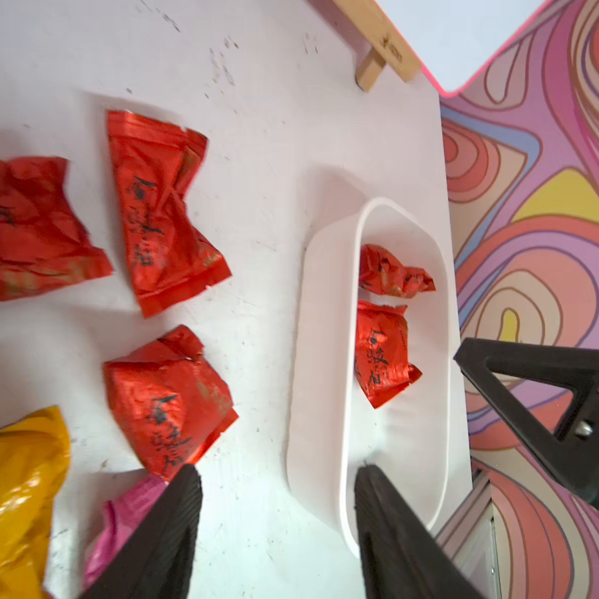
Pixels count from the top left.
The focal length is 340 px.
### My fingers vs the box seen at (x=314, y=363): how far apart, left to right?
Options: right 28 millimeters | left 28 millimeters
right 28 millimeters

### Compute the distance along the gripper's forward axis from the finger tips to the box seen at (x=314, y=363).
Options: 98 millimeters | 141 millimeters
141 millimeters

